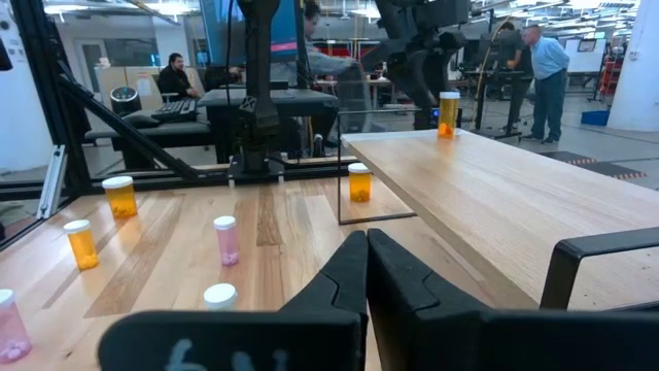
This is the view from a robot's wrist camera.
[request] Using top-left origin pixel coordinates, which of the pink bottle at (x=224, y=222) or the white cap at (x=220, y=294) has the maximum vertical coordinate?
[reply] the white cap
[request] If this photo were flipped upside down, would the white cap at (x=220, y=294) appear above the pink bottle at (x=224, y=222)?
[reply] yes
